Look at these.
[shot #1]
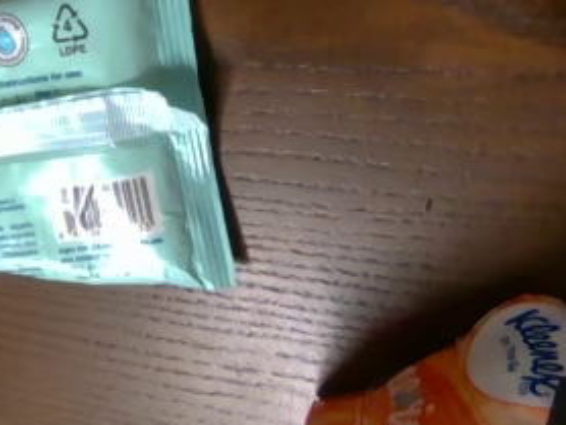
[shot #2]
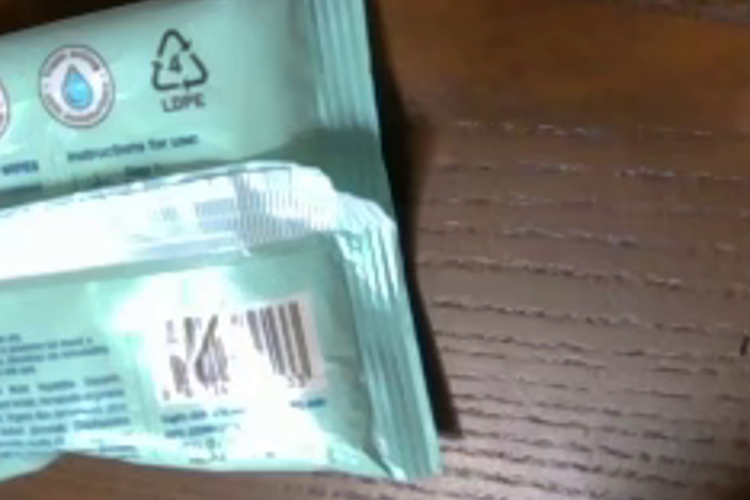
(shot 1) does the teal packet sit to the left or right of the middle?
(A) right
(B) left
B
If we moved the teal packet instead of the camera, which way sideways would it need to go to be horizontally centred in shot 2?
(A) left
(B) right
B
